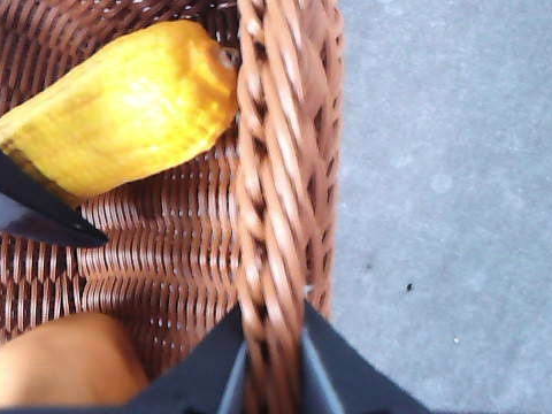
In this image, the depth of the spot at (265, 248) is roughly 10.6 cm.
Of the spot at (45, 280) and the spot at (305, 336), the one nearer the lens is the spot at (305, 336).
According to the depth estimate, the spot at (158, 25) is 16.9 cm from the camera.
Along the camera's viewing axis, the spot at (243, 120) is 11.0 cm out.
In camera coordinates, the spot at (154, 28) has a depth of 16.9 cm.
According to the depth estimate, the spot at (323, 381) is 9.2 cm from the camera.
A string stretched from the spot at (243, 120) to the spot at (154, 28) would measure 7.8 cm.
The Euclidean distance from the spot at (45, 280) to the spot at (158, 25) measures 13.0 cm.
